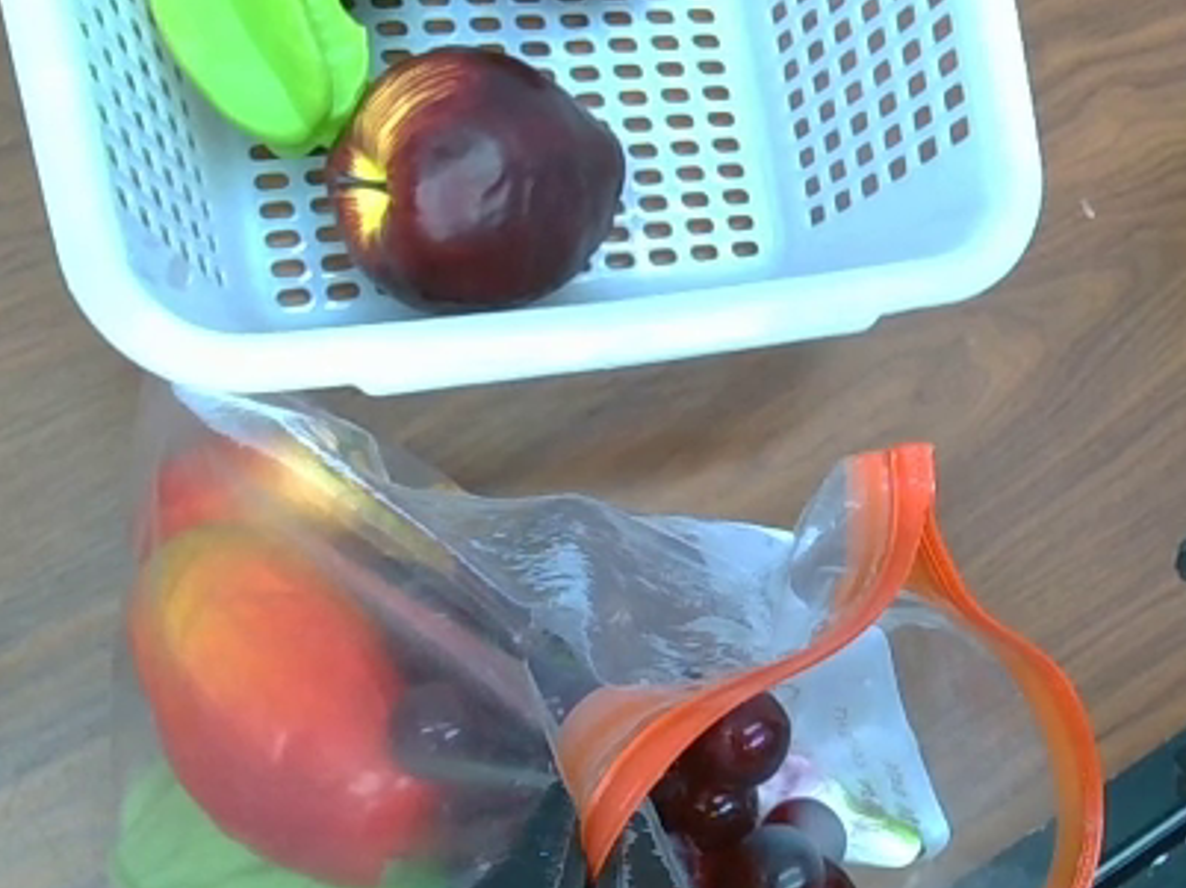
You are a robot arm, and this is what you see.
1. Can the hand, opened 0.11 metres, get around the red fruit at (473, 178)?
yes
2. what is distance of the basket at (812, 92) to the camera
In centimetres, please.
~39 centimetres
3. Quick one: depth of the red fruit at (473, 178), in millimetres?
~316 millimetres
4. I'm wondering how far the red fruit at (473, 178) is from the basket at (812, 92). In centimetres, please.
~14 centimetres
